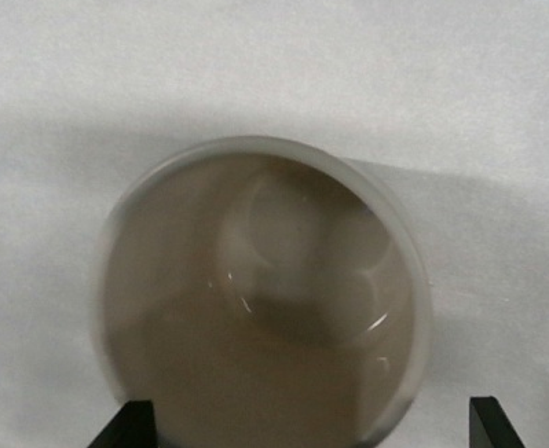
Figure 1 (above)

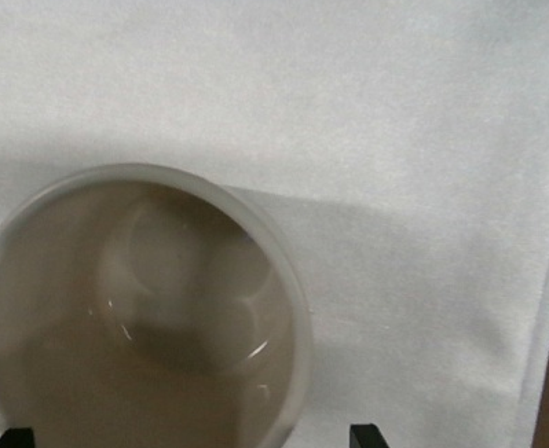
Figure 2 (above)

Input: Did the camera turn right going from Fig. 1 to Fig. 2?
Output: yes
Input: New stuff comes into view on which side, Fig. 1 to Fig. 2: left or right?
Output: right
